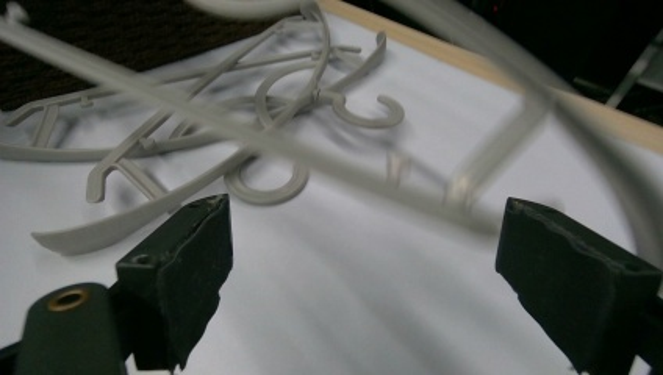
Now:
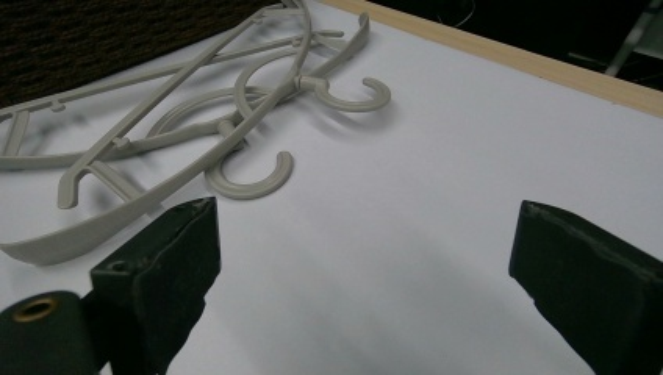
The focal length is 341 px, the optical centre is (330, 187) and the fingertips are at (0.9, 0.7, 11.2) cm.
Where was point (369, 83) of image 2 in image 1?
[384, 101]
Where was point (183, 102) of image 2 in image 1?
[206, 107]
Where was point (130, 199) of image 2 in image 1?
[154, 198]
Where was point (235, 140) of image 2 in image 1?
[254, 148]
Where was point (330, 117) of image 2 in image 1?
[345, 131]
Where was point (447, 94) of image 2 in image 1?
[457, 116]
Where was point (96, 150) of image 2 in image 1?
[123, 148]
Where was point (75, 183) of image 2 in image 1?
[103, 179]
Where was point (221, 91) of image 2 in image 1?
[242, 98]
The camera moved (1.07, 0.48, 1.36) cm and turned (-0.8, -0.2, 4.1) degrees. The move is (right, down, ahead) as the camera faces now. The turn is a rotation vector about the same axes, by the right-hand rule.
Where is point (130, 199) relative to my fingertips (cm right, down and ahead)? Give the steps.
Match in image 1: (154, 198)
Lens distortion: small
Without the rotation = (154, 198) rotated by (0.8, 0.2, -4.1) degrees = (157, 206)
Shift in x = 157 - 130 = 27 px
Pixels from centre = 157 - 330 = -173 px
Depth = (focal length * move right - pixels from centre * move ahead) / shift = (341 * 1.07 - (-173) * 1.36) / 27 = (364.87 - (-235.28)) / 27 = 600.15 / 27 = 22.2 cm
Right of the camera ≈ -13.2 cm
Down from the camera ≈ 0.8 cm
Offset = (right, down, depth) - fingertips = (-13.2, 0.8, 22.2) - (0.9, 0.7, 11.2) = (-14.1, 0.1, 11.0) cm
Between the fingers? no
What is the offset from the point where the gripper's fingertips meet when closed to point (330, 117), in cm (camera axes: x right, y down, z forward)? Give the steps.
Match in image 1: (345, 131)
Lens distortion: small
Without the rotation = (345, 131) rotated by (0.8, 0.2, -4.1) degrees = (342, 125)
Shift in x = 342 - 330 = 12 px
Pixels from centre = 342 - 330 = 12 px
Depth = (focal length * move right - pixels from centre * move ahead) / shift = (341 * 1.07 - 12 * 1.36) / 12 = (364.87 - 16.32) / 12 = 348.55 / 12 = 29.0 cm
Right of the camera = (x - centre x) * depth / focal length = (330 - 330) * 29.0 / 341 = 0.0 cm
Down from the camera = (y - centre y) * depth / focal length = (117 - 187) * 29.0 / 341 = -6.0 cm
Offset = (right, down, depth) - fingertips = (0.0, -6.0, 29.0) - (0.9, 0.7, 11.2) = (-0.9, -6.7, 17.8) cm
Between the fingers? no
